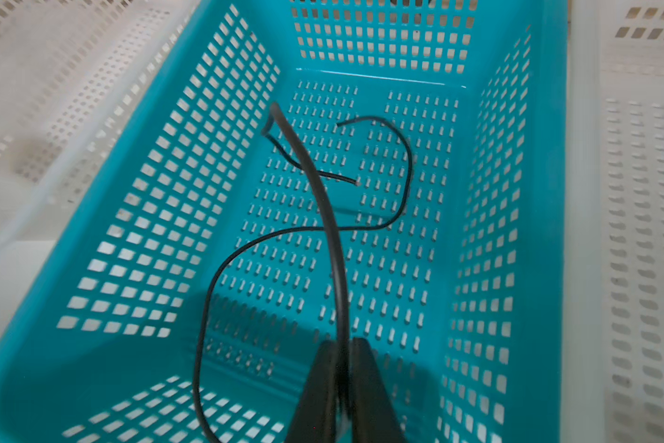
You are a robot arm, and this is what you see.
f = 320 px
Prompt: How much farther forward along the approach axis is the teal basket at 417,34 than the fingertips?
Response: 248 mm

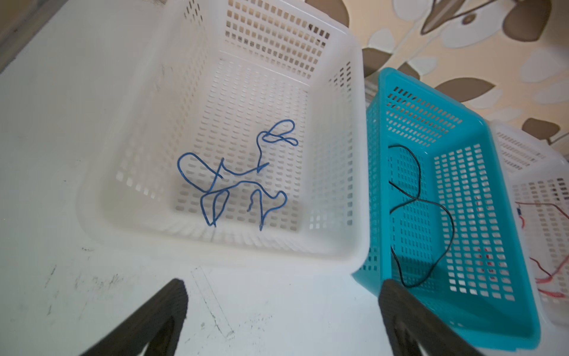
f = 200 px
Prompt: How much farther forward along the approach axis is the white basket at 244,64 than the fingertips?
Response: 350 mm

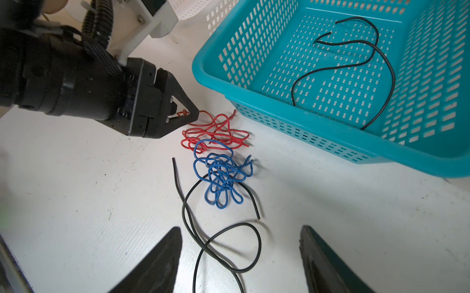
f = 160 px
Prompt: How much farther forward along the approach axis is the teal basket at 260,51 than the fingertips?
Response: 256 mm

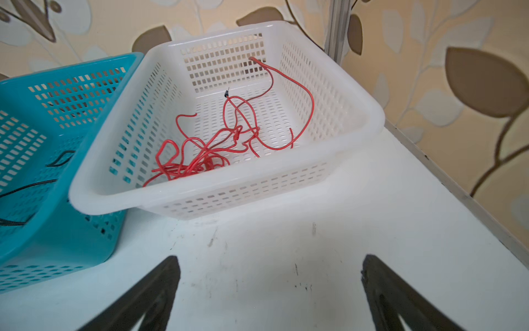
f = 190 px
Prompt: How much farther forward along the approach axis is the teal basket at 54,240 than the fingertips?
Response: 40 mm

